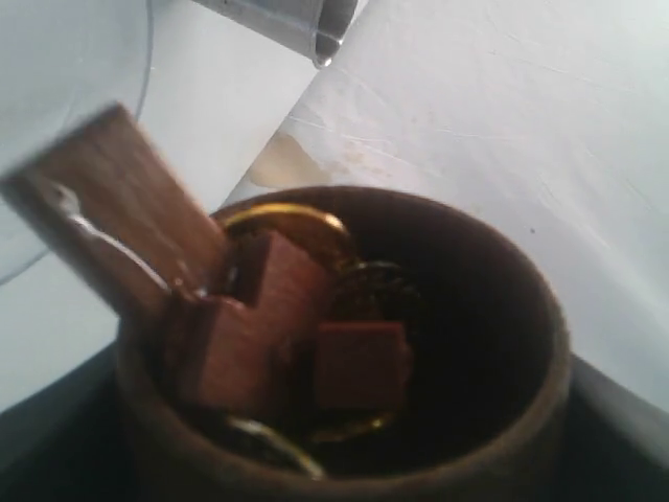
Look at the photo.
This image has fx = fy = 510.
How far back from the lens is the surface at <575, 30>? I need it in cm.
Estimated at 101.7 cm.
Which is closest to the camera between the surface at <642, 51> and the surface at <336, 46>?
It's the surface at <336, 46>.
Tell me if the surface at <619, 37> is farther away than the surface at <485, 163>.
Yes
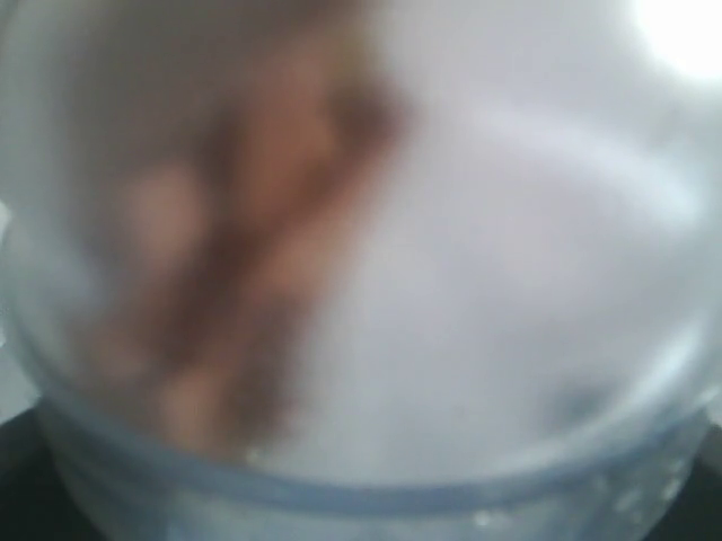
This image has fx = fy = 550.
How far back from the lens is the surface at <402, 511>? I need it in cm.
Estimated at 6.0 cm.
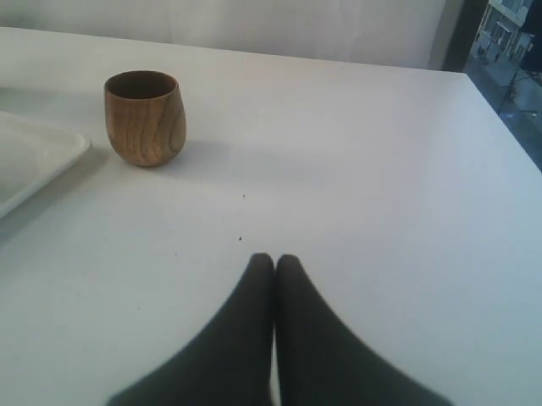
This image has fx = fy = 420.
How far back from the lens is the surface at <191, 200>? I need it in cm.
Estimated at 39.5 cm.
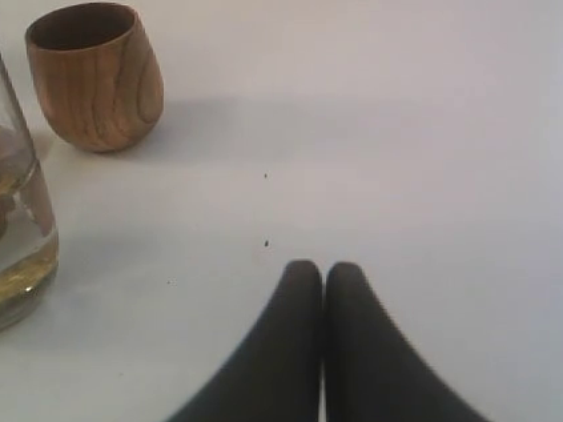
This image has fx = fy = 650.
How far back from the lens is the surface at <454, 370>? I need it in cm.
Estimated at 29.0 cm.
